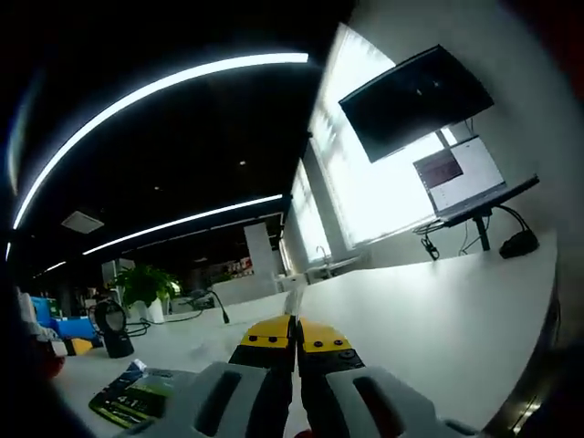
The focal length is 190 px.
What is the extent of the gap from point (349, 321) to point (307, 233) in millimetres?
3799

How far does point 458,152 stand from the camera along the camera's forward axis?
521 millimetres

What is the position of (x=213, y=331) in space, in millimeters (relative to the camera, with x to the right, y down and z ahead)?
(-252, 301, 444)

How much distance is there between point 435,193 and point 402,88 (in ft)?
1.498

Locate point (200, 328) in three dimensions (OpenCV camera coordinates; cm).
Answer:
(-33.1, 33.4, 49.2)

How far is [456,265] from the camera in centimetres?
36.3

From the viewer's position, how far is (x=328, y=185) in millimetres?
2434

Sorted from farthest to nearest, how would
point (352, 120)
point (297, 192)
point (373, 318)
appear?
point (297, 192) > point (352, 120) > point (373, 318)

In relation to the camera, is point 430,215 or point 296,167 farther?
point 296,167

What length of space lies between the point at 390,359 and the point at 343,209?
2.200 m

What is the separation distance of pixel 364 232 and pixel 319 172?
110.8cm

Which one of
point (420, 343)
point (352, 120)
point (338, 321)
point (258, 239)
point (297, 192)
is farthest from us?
point (258, 239)

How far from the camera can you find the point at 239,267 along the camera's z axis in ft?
16.465

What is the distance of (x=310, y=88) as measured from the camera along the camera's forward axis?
202.7cm

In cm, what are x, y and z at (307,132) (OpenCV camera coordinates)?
(5.6, -138.5, 267.2)

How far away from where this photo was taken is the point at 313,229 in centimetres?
364.2

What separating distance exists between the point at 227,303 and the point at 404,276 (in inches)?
42.20

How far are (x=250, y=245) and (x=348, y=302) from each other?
516.0 cm

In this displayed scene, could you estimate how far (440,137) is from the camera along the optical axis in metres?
0.588

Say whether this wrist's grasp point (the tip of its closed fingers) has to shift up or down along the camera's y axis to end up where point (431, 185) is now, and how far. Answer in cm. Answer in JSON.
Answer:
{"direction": "up", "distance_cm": 20.5}

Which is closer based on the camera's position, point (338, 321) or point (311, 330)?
point (311, 330)

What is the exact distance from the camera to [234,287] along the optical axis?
119.2cm

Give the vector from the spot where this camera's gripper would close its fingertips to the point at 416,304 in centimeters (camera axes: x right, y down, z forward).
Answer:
(18.6, 8.3, 14.7)

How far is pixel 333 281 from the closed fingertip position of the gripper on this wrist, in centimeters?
85.0

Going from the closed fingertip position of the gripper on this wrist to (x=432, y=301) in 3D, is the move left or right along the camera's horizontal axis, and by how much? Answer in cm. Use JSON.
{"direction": "right", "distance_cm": 20.4}

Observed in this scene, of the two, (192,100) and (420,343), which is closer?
(420,343)

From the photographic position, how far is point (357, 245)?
6.925 ft
